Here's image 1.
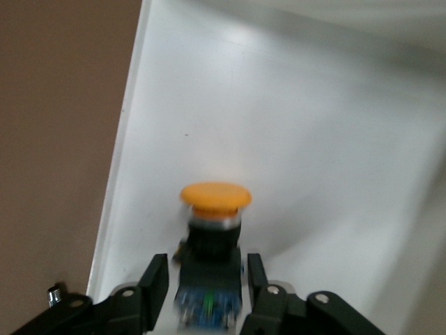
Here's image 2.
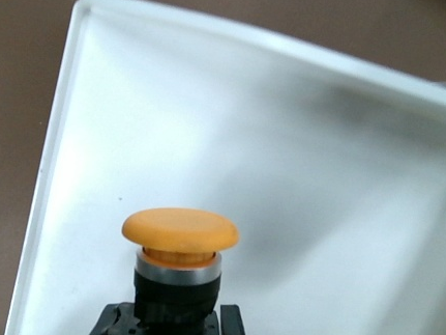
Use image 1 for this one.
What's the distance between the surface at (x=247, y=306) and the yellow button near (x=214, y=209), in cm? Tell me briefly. approx 7.3cm
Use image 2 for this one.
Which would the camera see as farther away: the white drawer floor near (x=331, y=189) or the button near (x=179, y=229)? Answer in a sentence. I think the white drawer floor.
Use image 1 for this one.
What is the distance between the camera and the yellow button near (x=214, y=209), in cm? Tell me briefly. Estimated at 15.6cm.
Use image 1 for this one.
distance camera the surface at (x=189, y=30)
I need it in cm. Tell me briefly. Approximately 16.2cm.
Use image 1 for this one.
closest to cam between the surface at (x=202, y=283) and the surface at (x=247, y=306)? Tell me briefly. The surface at (x=202, y=283), by the look of it.
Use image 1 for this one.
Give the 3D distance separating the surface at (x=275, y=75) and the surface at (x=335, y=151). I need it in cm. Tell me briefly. Straight line: 6.1cm.
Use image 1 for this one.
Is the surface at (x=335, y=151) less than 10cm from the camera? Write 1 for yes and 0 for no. 0
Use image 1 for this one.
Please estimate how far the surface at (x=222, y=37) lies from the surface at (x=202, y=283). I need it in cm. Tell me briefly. 14.2cm or so.
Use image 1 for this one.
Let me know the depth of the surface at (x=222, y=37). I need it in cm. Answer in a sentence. That's 16.2cm.
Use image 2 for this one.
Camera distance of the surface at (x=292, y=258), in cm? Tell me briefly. Around 21.2cm.
